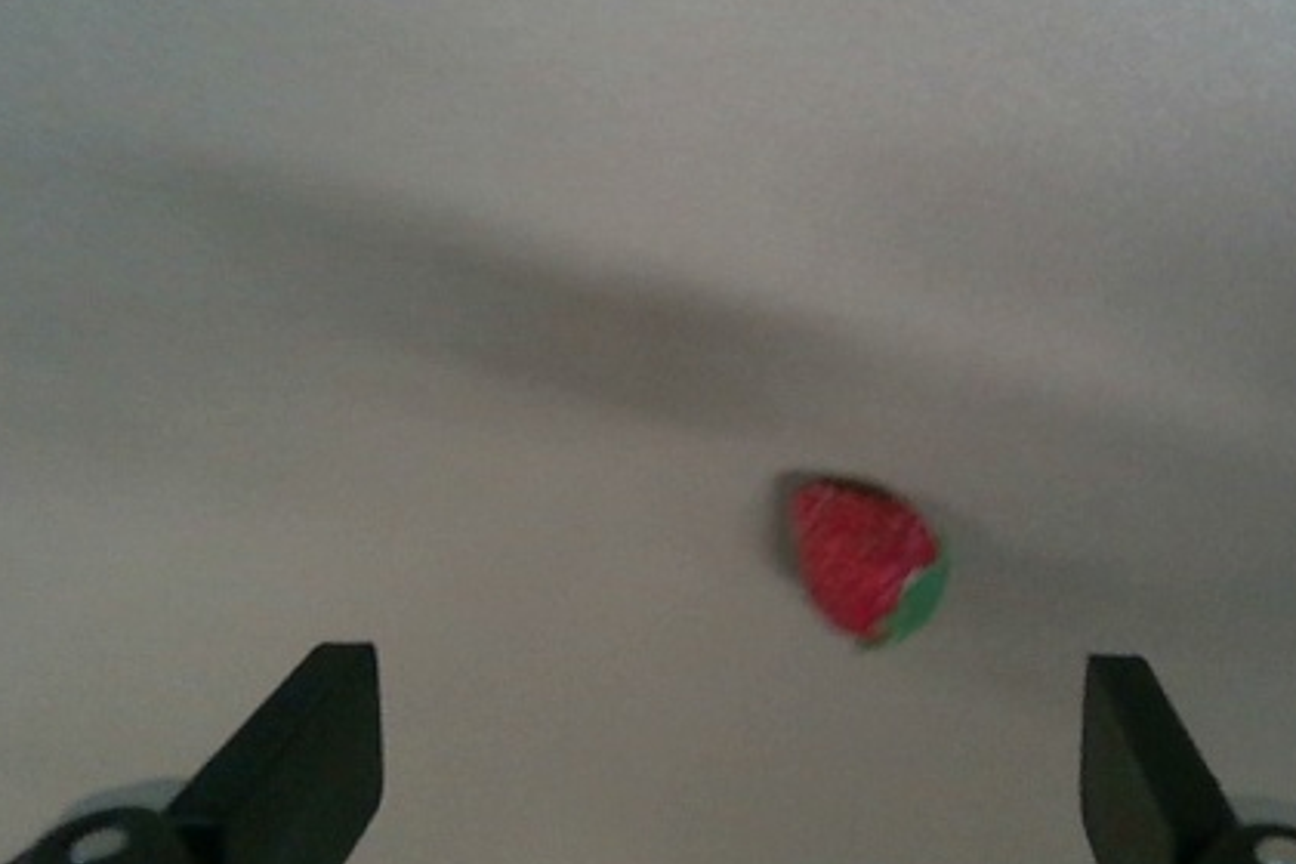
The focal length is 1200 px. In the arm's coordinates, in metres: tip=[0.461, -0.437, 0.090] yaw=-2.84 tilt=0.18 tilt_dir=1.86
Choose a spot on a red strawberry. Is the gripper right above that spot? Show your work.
Red strawberry: pixel (871, 556)
Going straight down, the gripper lands at: (761, 443)
Offset right in the picture ≈ 0.023 m
Offset up in the picture ≈ -0.022 m
Picture right, in the arm's axes = (cos(yaw), sin(yaw)) = (cos(-2.84), sin(-2.84)) = (-0.955, -0.297)
Picture up, in the arm's axes = (-sin(yaw), cos(yaw)) = (0.297, -0.955)
Move = offset right × picture right + offset up × picture up = 0.023 × (-0.955, -0.297) + (-0.022) × (0.297, -0.955) = (-0.028, 0.014) m
New position = tip + move = (0.461, -0.437) + (-0.028, 0.014) = (0.433, -0.423) m
Distance to move = √((-0.028)² + 0.014²) = 0.031 m
Lined up (within 0.02 m)? 0.031 ≥ 0.02, so no
